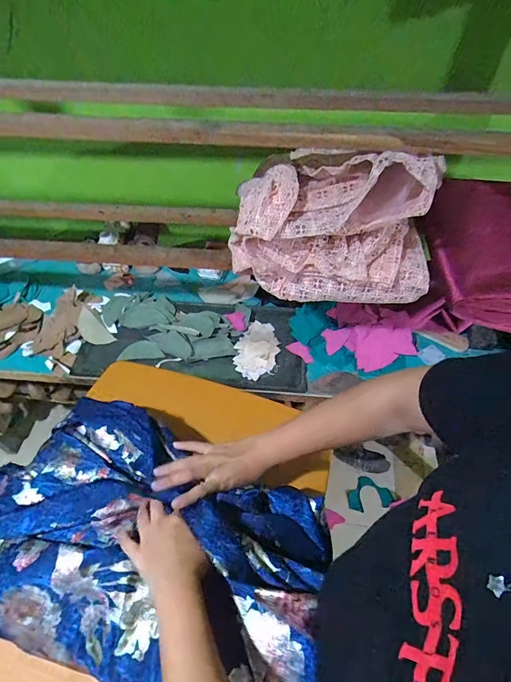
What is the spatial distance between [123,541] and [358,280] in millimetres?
490

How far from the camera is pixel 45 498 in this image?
50.1 centimetres

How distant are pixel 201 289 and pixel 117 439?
547 mm

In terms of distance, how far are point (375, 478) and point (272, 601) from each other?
102.4 centimetres

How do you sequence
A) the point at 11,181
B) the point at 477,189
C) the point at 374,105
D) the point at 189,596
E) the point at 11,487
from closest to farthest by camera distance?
1. the point at 189,596
2. the point at 11,487
3. the point at 374,105
4. the point at 477,189
5. the point at 11,181

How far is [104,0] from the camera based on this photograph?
71.2cm

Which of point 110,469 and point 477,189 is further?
point 477,189

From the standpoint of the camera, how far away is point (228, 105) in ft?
2.154

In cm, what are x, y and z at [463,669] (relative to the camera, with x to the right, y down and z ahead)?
(10.0, 15.8, 18.0)

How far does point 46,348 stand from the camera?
89.7 cm

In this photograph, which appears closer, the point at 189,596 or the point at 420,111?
the point at 189,596

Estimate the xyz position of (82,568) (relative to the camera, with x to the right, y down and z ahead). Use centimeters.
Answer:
(-19.7, 25.9, 43.1)

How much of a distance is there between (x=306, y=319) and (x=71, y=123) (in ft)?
2.003

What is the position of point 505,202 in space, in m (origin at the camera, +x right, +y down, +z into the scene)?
(0.453, -0.251, 0.703)

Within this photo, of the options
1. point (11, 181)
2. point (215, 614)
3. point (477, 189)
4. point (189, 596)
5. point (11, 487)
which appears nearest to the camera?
point (189, 596)

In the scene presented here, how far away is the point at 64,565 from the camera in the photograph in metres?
0.434

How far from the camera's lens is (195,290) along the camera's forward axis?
1040mm

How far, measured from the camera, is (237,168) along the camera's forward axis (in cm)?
87.9

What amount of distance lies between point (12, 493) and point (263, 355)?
20.71 inches

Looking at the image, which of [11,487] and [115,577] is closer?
[115,577]

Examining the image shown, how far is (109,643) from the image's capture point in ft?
1.349

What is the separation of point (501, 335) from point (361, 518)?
745 mm

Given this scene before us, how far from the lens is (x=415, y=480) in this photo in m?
1.275
